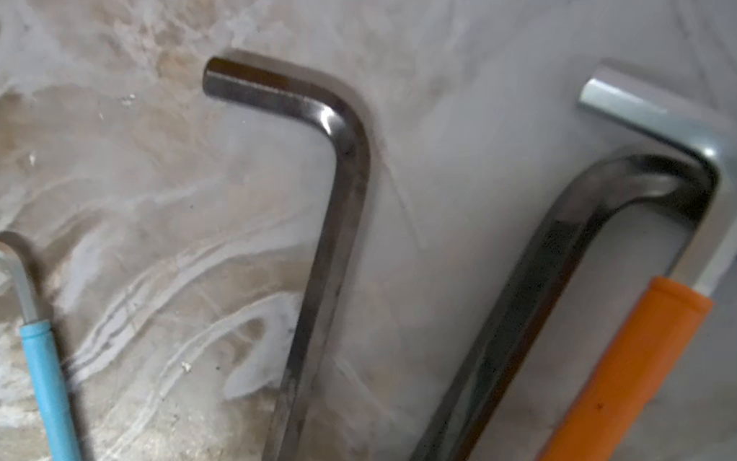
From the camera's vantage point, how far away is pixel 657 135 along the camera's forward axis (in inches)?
4.85

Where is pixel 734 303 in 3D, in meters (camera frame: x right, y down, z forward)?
(0.085, 0.017, 0.130)

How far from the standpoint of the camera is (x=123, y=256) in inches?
4.52

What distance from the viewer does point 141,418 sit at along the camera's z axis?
115 mm

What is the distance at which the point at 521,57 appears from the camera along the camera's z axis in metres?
0.12

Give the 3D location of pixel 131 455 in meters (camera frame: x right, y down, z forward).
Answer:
(-0.063, 0.056, 0.115)

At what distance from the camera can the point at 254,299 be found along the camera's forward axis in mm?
118

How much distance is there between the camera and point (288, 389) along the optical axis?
0.392 ft

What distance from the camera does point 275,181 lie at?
0.12 metres

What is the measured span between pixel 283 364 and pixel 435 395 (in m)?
0.04

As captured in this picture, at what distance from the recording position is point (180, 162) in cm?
11.6

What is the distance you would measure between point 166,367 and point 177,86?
2.57 inches

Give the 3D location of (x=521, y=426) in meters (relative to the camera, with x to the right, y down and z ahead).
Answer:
(0.038, 0.047, 0.126)

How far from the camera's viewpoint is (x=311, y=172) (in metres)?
0.12

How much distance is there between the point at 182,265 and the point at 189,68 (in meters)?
0.04

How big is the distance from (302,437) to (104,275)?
0.210 feet

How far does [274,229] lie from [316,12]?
4.8 cm
